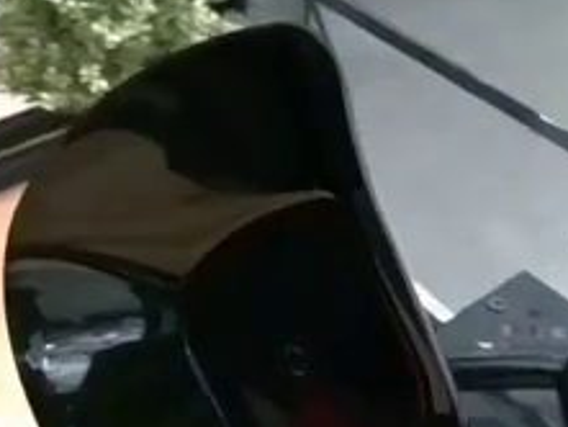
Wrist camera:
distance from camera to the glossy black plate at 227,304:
0.129 m
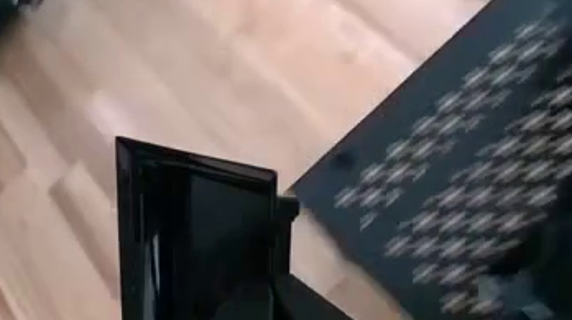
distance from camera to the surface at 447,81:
0.260 m
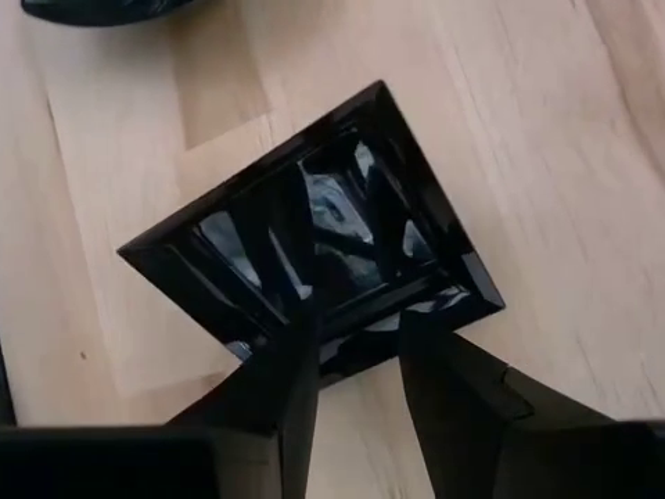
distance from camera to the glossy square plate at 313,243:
0.097 m
